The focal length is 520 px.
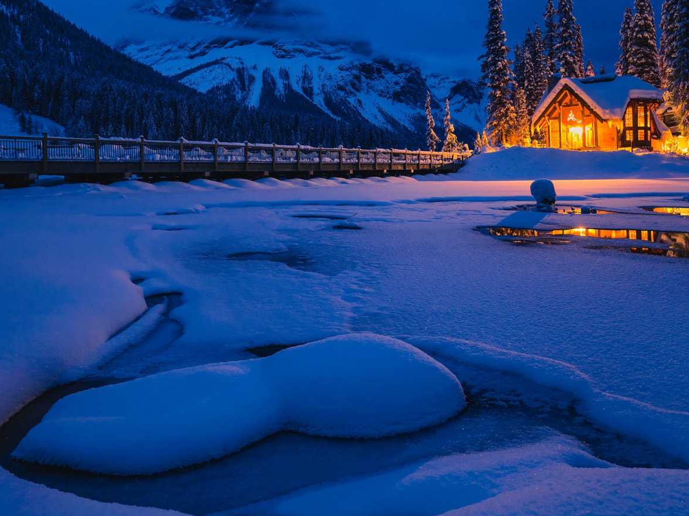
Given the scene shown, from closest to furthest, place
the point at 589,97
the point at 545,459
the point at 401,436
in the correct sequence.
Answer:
the point at 545,459, the point at 401,436, the point at 589,97

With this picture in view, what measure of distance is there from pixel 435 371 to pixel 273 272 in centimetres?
390

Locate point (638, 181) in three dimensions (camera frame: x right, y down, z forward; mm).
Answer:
(14611, -3768, 23682)

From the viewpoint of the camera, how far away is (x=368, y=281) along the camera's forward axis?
607 cm

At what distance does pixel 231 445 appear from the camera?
2.87 meters

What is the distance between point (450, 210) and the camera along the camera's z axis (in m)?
14.2

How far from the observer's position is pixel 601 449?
237cm

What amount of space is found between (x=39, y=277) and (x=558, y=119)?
4087 centimetres

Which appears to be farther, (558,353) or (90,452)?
(558,353)

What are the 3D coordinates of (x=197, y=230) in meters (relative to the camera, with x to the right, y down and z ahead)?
(-2.74, -0.58, 10.71)

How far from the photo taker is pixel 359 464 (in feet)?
8.46

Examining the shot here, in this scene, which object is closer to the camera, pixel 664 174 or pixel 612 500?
pixel 612 500

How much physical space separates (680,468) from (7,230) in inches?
343

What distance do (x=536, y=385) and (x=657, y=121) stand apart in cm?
4172

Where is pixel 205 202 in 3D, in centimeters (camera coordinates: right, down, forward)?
(-417, -178, 1707)

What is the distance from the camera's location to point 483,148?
5579cm

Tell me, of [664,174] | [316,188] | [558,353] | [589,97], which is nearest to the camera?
[558,353]

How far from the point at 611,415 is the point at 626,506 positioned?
3.10ft

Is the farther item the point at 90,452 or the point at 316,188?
the point at 316,188

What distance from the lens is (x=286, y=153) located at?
93.1 ft

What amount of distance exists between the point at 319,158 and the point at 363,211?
613 inches

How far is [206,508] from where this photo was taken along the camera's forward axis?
2.33m

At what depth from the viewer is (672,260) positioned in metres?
6.32
